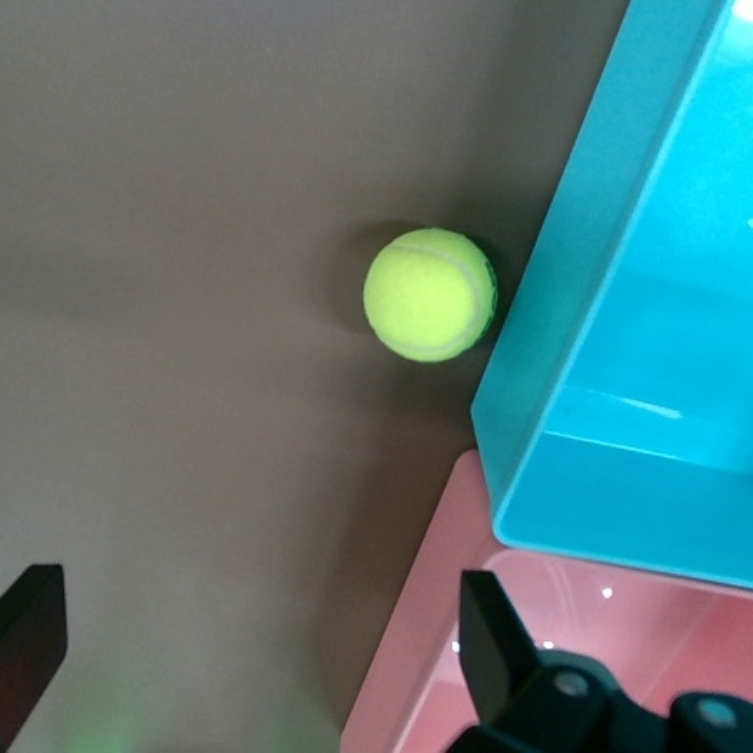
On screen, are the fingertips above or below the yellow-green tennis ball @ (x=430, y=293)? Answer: below
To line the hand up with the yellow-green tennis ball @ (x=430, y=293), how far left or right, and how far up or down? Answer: 6.8 cm to the right; 6.3 cm up
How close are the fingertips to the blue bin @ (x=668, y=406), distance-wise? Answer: 33.9 cm
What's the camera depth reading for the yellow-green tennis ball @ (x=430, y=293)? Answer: 32.0 cm
